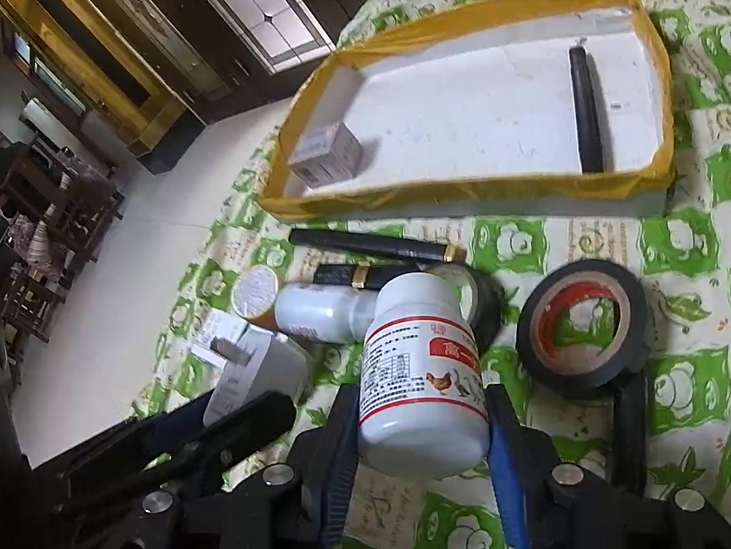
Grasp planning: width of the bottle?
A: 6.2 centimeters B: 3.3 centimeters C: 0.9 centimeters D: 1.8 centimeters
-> B
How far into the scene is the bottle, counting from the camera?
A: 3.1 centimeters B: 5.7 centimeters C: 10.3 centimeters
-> C
